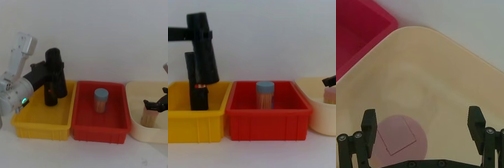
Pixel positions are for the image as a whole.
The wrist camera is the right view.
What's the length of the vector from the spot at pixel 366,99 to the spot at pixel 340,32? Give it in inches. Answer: 4.3
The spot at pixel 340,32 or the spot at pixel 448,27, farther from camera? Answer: spot at pixel 340,32
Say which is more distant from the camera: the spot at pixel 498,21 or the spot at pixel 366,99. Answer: spot at pixel 366,99
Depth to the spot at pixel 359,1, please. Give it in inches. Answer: 10.6
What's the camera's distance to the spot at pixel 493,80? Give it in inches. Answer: 11.0
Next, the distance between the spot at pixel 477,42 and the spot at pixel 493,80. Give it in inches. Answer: 2.1
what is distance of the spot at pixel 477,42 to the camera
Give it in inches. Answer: 10.3
